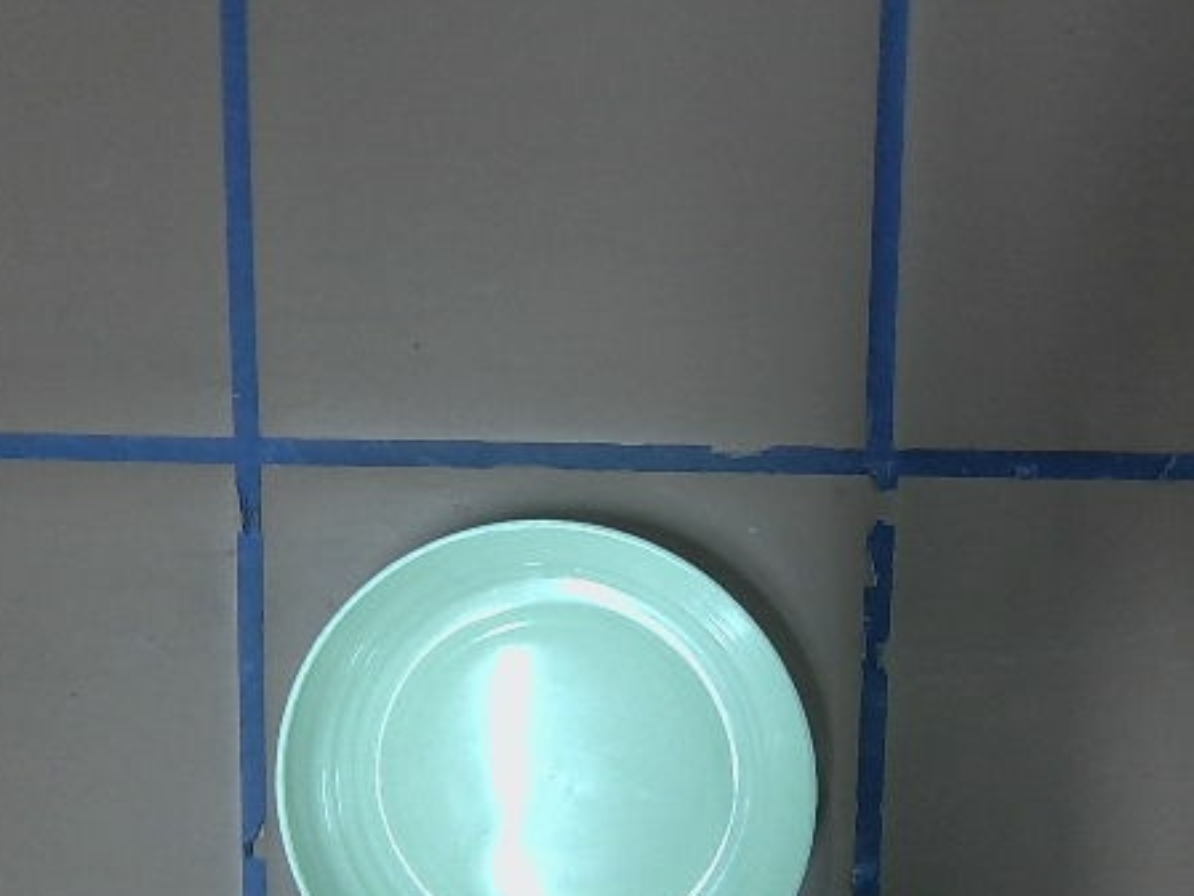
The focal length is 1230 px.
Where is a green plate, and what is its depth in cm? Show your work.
Location: (542, 780)
Edge pixels: (278, 786), (816, 786)
Apparent size = 816 - 278 = 538 px
Real size ≈ 20.7 cm
Depth = focal length × real size / apparent size = 1230 × 20.7 / 538 = 47.3 cm
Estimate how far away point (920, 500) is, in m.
0.46
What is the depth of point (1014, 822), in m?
0.48
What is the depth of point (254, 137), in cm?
46.0
